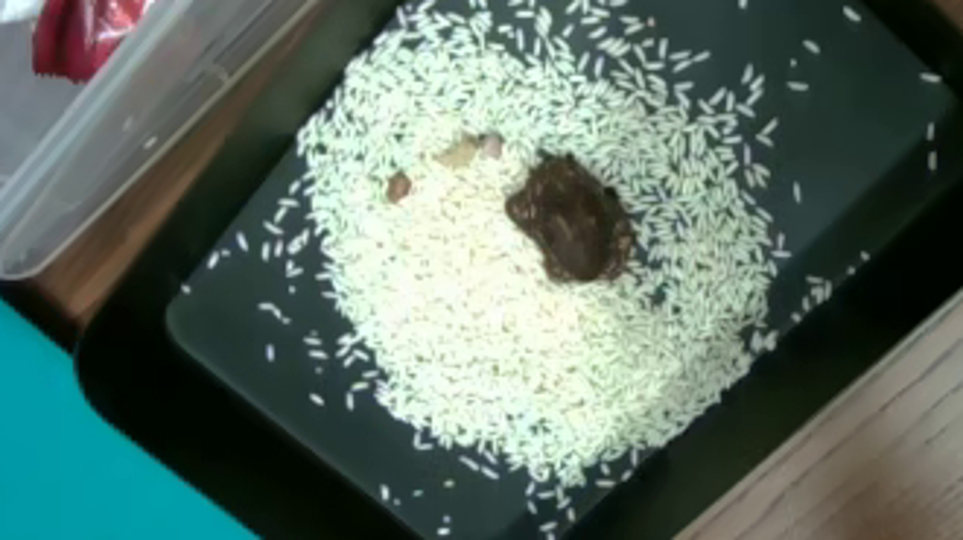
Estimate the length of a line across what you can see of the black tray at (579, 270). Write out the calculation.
True size ~ 19.9 cm
Edge pixels: (325, 16), (762, 453)
Apparent size = sqrt((762 - 325)**2 + (453 - 16)**2) = 618 px
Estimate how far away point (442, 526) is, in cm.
36.4
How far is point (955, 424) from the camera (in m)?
0.33
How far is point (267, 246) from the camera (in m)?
0.33
